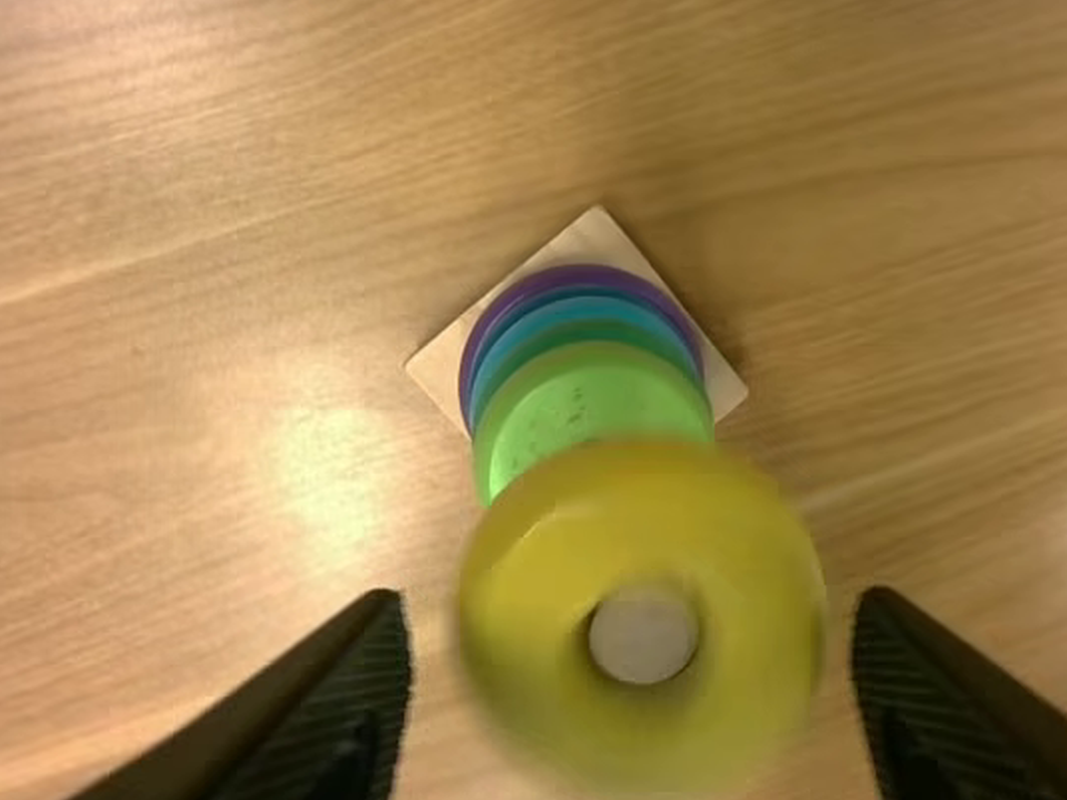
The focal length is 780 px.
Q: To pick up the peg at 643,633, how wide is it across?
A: 0.014m.
